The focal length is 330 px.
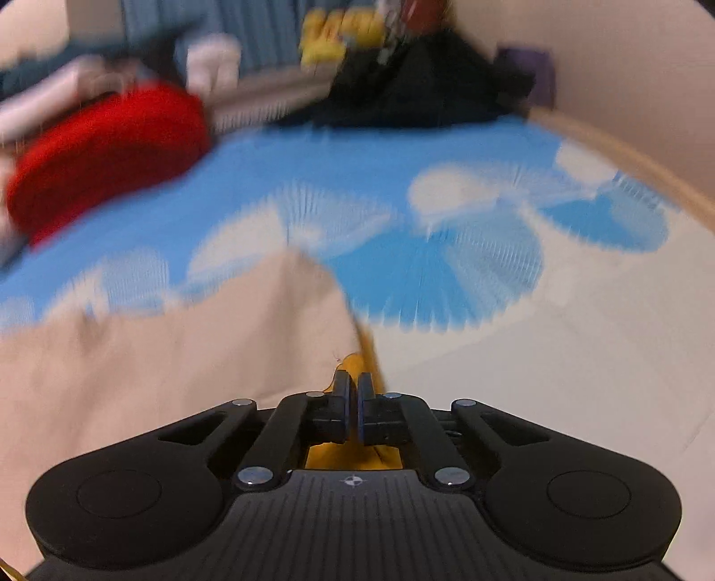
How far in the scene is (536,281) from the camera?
29.1 cm

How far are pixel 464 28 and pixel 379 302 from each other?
1.350m

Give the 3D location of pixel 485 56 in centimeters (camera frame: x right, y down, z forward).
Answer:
(31.2, -58.8, 60.6)

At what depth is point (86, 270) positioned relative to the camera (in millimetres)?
427

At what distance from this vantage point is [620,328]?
0.233 meters

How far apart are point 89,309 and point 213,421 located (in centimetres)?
42.9

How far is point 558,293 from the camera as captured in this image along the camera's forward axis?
0.907 feet

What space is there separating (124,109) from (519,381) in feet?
2.813

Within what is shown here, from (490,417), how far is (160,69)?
40.57 inches

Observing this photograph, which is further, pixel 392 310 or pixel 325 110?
pixel 325 110

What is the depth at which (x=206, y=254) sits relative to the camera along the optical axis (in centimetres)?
39.9

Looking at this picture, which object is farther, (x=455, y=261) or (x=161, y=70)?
(x=161, y=70)

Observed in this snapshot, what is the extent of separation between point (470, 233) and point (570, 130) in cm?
51.0

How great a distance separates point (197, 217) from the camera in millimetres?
484

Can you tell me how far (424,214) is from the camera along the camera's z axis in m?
0.400

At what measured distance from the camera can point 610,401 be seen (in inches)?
7.41

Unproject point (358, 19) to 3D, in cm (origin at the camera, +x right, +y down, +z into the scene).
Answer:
(0.7, -109.9, 97.5)

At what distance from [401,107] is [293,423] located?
75.2 centimetres

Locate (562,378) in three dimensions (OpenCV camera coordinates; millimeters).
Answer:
(156, 61, 212)

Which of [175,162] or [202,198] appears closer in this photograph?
[202,198]

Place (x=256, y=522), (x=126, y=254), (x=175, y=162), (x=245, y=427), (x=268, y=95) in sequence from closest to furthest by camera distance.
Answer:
1. (x=256, y=522)
2. (x=245, y=427)
3. (x=126, y=254)
4. (x=175, y=162)
5. (x=268, y=95)

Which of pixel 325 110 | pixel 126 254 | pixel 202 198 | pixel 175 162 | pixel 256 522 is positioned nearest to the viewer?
pixel 256 522

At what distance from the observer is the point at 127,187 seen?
0.623m
